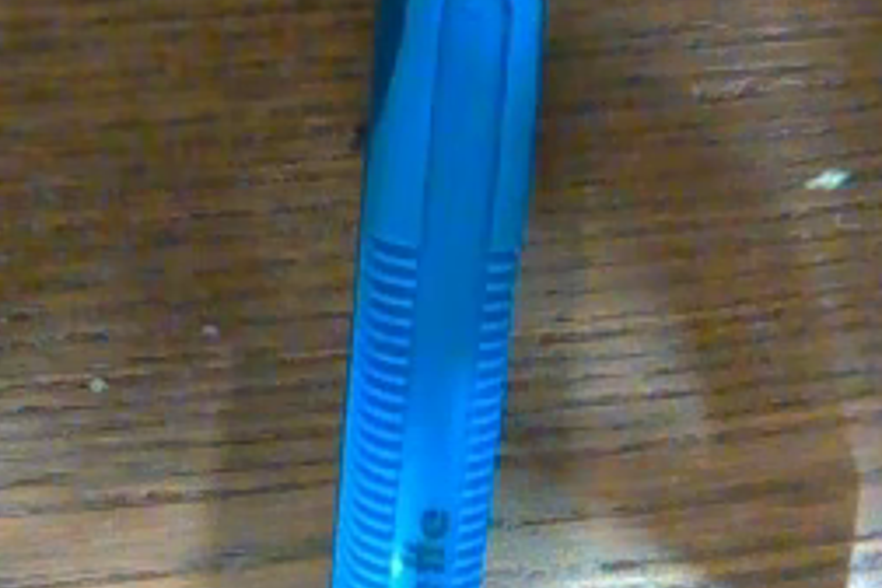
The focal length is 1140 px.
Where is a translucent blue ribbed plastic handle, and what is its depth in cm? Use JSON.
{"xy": [460, 8], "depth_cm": 7.2}
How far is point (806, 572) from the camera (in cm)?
10.0
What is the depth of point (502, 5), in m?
0.07
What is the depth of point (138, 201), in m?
0.09
